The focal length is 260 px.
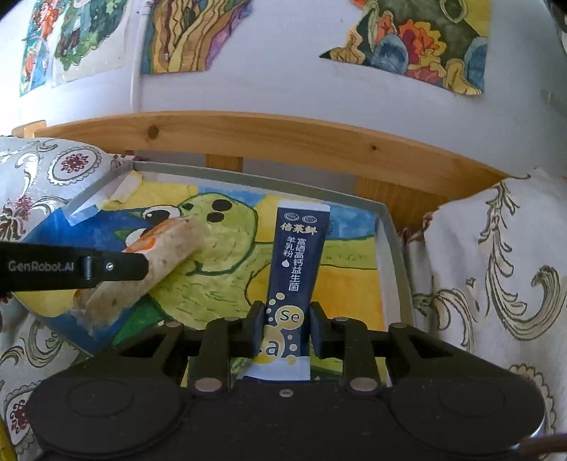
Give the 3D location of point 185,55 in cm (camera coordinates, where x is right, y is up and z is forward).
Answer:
(-15.4, 28.6, 30.6)

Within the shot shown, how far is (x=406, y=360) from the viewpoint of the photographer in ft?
0.213

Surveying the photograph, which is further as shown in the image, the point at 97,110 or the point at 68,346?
the point at 97,110

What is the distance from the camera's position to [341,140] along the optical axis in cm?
27.5

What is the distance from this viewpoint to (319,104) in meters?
0.320

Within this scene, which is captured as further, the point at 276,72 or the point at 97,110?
the point at 97,110

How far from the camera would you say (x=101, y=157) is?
28.3 cm

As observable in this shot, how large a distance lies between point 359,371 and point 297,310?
0.234ft

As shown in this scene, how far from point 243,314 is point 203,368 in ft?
0.440

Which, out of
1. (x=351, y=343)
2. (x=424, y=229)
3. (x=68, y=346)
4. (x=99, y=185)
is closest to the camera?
(x=351, y=343)

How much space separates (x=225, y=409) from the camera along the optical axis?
4.8 centimetres

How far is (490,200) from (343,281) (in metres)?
0.158

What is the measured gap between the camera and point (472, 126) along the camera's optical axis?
28.2cm

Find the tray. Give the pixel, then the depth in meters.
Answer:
(393, 241), 0.244 meters

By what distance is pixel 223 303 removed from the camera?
20.1cm

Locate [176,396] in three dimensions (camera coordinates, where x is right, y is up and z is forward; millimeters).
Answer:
(-25, -34, 48)

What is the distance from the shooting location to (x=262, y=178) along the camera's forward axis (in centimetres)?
31.0

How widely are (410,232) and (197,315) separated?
8.89 inches
